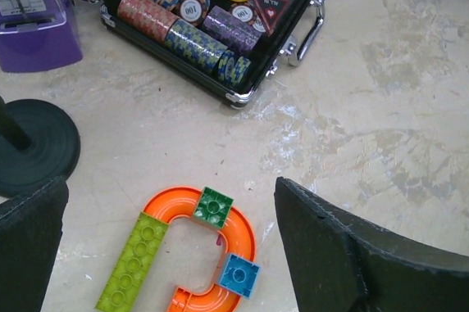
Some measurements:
**Give me the fingertip distance to the blue brick. In cm, please. A rough figure will do. Digits only.**
23

